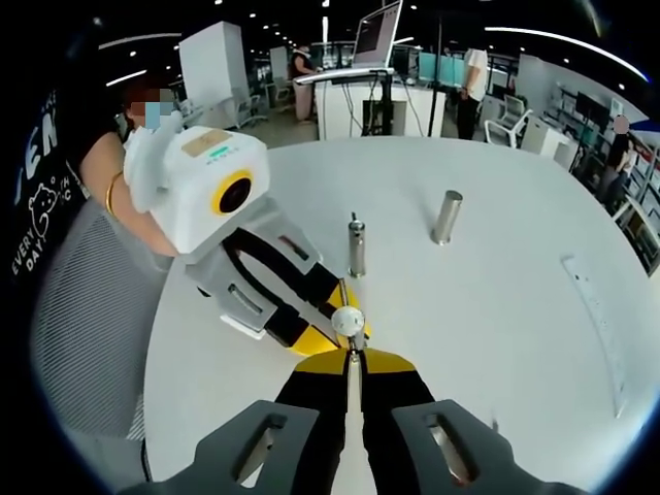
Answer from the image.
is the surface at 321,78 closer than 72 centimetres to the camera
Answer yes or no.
yes

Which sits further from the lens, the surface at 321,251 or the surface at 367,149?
the surface at 367,149

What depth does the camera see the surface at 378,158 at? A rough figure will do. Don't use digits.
forty centimetres

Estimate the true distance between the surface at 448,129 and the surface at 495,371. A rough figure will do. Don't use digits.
three hundred five centimetres

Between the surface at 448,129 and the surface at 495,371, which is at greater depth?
the surface at 448,129

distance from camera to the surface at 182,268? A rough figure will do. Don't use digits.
twenty-three centimetres

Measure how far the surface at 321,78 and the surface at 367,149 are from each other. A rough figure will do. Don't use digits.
twenty-three centimetres

